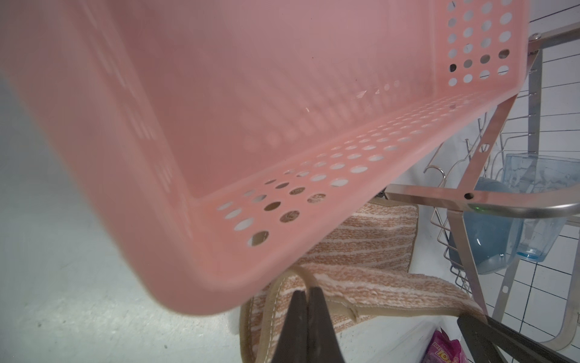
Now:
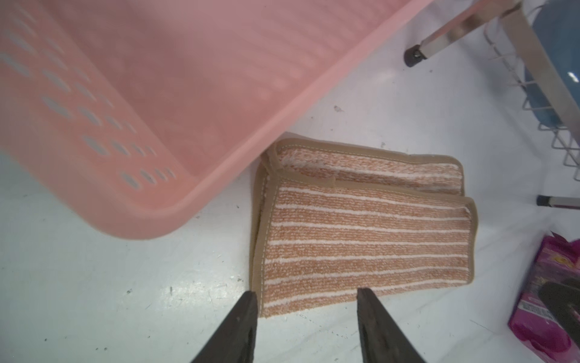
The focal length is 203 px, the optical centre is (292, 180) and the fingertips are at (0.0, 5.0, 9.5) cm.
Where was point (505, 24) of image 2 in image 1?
[449, 213]
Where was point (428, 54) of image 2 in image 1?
[389, 198]
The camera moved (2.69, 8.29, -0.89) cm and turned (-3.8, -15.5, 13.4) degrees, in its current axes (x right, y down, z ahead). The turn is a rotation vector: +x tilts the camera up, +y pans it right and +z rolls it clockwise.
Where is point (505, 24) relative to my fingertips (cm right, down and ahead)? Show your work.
Same point in image 1: (449, 213)
Lens distortion: small, but non-square pixels can throw off triangulation
Estimated depth ≈ 14.1 cm
Right of the camera ≈ 14.9 cm
Down from the camera ≈ -10.1 cm
Offset = (right, down, depth) − fingertips = (14.9, -10.1, 14.1) − (0.0, 5.0, 9.5) = (14.9, -15.1, 4.6) cm
If I closed now, would that point be between the fingertips? no
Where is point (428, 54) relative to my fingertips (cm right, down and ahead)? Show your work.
Same point in image 1: (389, 198)
Lens distortion: small, but non-square pixels can throw off triangulation
Estimated depth ≈ 18.6 cm
Right of the camera ≈ 12.4 cm
Down from the camera ≈ -10.8 cm
Offset = (right, down, depth) − fingertips = (12.4, -10.8, 18.6) − (0.0, 5.0, 9.5) = (12.4, -15.8, 9.1) cm
If I closed now, would that point be between the fingertips? no
